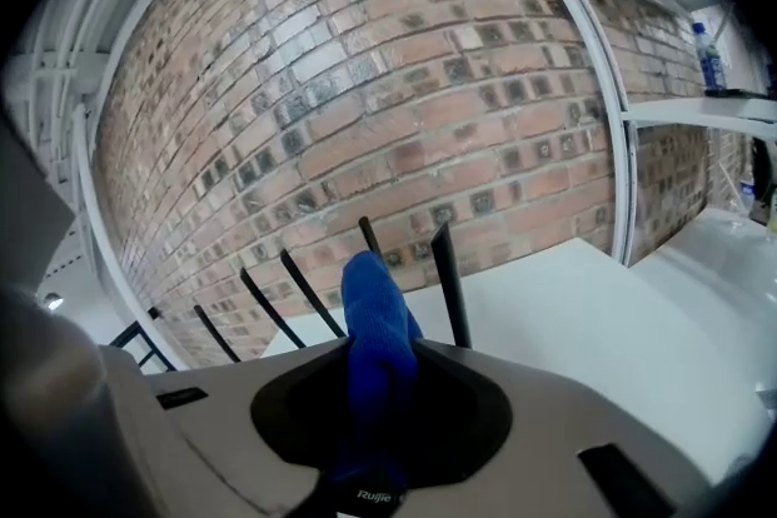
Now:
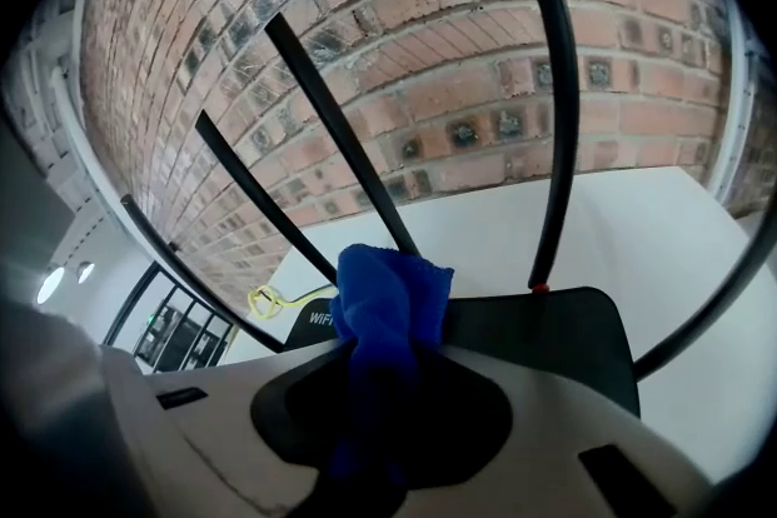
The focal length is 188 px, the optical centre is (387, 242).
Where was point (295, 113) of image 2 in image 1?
[286, 241]
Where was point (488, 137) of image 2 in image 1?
[409, 259]
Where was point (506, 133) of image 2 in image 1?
[420, 256]
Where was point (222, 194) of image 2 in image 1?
[219, 282]
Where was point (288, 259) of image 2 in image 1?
[275, 342]
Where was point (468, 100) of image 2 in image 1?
[393, 240]
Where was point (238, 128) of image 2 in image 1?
[242, 240]
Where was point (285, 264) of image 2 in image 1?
[273, 346]
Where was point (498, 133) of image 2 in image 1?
[415, 256]
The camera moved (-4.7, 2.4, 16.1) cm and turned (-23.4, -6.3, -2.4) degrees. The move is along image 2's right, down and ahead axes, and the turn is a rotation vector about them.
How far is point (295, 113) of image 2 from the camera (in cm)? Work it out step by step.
In image 1: (286, 241)
Lens distortion: too large to triangulate
Depth by eye: about 25.8 cm
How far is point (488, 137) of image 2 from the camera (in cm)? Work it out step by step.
In image 1: (409, 259)
Lens distortion: too large to triangulate
Depth by eye: about 22.8 cm
